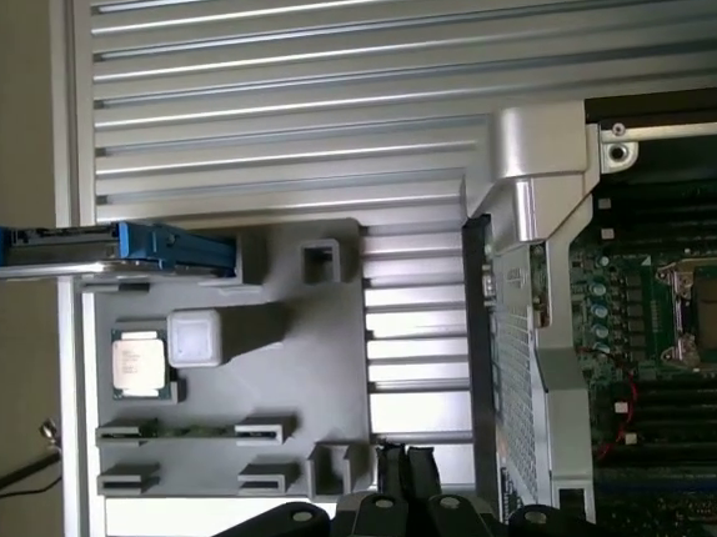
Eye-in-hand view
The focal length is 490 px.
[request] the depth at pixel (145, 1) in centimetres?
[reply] Approx. 41.3 cm.
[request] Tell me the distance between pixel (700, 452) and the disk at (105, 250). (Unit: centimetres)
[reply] Approx. 38.7 cm.
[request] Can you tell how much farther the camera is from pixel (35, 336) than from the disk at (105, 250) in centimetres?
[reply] Approx. 109.7 cm.
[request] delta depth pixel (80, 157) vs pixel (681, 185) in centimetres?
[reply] Approx. 7.9 cm.
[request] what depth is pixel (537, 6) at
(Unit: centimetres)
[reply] Approx. 37.4 cm.
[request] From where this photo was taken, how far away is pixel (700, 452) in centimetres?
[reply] Approx. 32.3 cm.
